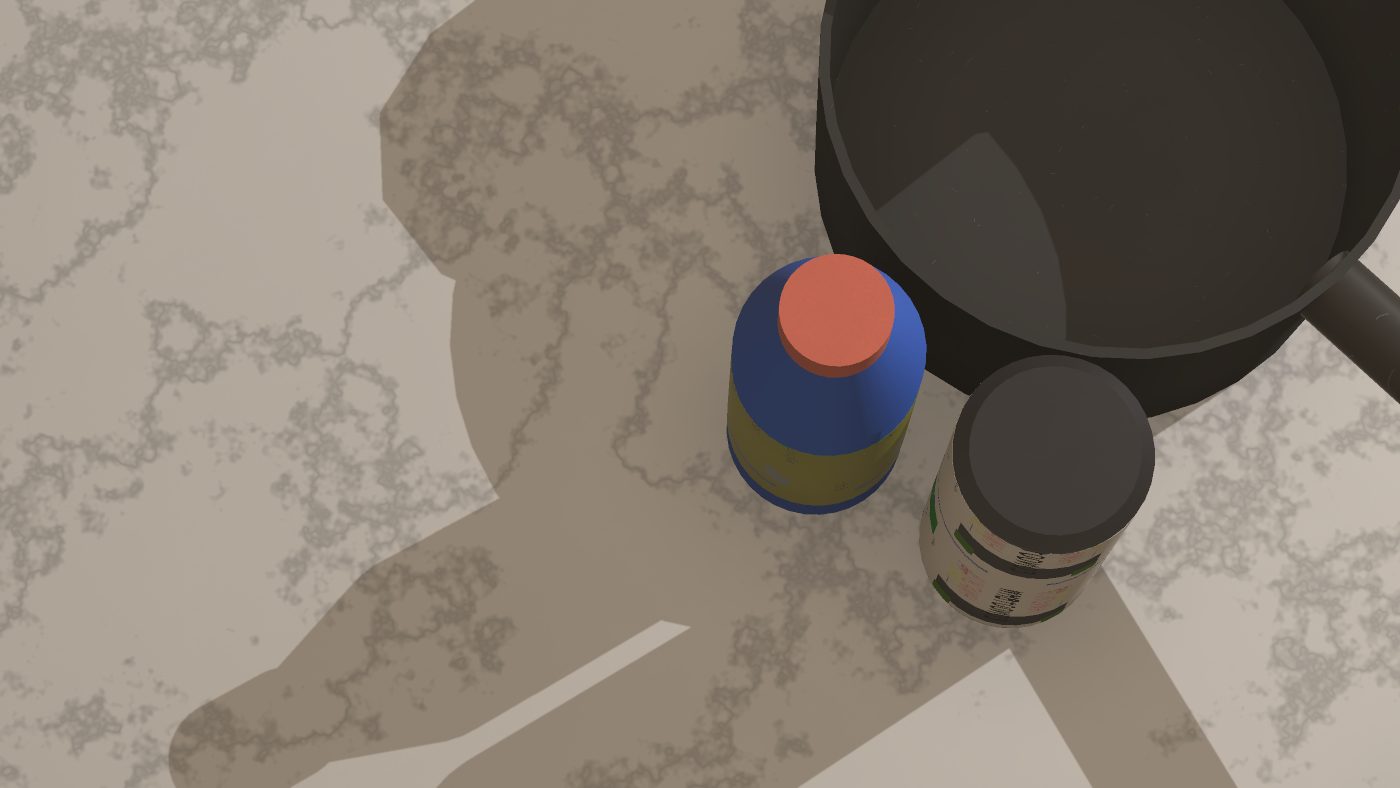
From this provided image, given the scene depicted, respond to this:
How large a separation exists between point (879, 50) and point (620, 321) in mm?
116

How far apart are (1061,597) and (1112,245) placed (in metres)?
0.12

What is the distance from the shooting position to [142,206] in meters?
1.06

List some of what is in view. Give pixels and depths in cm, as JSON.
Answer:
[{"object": "bottle", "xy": [823, 383], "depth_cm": 92.0}]

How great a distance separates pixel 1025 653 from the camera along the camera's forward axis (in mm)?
1031

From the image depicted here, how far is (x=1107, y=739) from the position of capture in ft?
3.37

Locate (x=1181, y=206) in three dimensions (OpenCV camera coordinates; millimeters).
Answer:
(146, -57, 1057)

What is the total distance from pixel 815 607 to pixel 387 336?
0.15m

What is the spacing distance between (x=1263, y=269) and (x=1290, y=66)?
65mm

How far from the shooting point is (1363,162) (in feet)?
3.40

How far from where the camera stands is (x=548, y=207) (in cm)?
106.0

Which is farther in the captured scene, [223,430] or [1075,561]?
[223,430]

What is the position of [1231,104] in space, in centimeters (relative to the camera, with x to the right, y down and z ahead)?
(16.2, -8.8, 106.5)

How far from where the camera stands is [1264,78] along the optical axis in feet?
3.50

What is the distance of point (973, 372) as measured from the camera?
101.6 centimetres

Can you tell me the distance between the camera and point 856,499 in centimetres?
103.2
